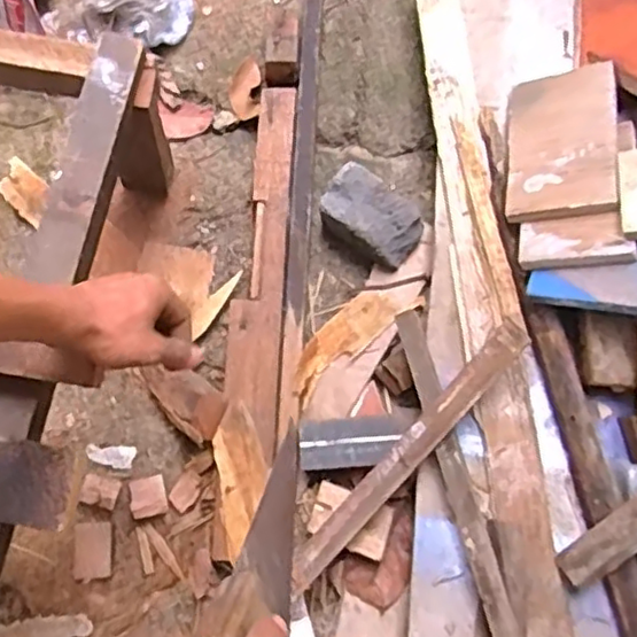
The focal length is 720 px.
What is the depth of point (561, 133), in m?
0.793
